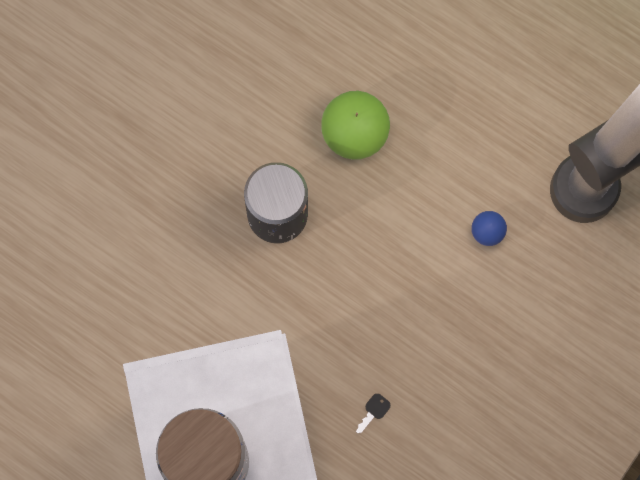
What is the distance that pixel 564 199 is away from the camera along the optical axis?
1.905 metres

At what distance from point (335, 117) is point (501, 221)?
234 mm

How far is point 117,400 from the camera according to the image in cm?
188.3

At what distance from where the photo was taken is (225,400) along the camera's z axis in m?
1.598

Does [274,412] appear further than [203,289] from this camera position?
No

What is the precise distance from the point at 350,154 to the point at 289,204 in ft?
0.401

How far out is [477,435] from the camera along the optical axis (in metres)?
1.877

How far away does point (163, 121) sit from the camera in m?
1.959

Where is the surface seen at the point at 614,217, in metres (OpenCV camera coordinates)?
(0.360, -0.027, 1.937)

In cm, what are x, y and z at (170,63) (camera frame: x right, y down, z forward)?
(-18.6, -22.0, 197.5)

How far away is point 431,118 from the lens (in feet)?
6.439

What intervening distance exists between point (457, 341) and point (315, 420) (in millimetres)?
195

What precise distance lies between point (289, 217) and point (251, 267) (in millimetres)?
124

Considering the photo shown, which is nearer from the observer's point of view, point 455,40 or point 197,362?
point 197,362

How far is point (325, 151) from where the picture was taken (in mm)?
1952

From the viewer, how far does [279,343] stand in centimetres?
161.1
